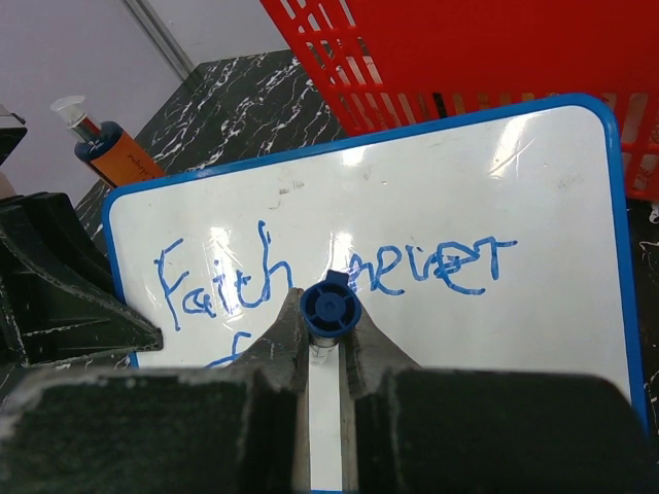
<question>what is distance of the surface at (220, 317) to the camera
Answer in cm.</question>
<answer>25.3</answer>
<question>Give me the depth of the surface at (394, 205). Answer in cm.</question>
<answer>21.6</answer>
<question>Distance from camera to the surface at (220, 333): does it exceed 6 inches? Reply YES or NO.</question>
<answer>YES.</answer>
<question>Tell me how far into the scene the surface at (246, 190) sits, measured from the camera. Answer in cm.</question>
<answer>23.8</answer>
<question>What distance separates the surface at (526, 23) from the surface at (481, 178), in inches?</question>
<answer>3.7</answer>
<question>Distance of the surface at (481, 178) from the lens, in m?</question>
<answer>0.203</answer>
